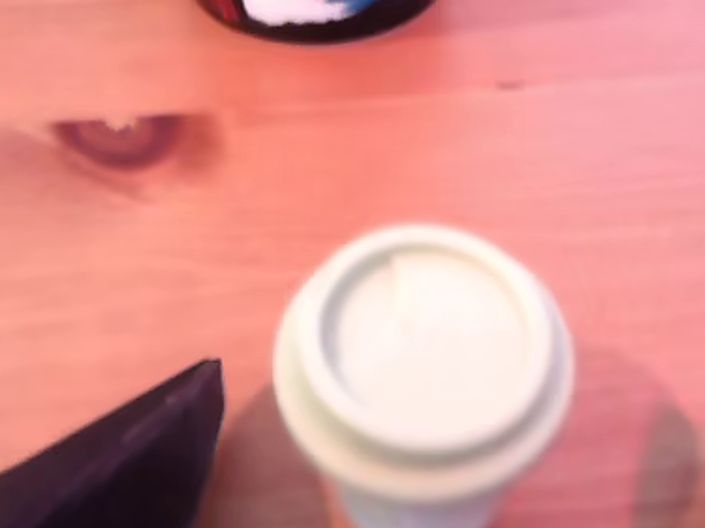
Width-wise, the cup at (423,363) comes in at 3.4cm.
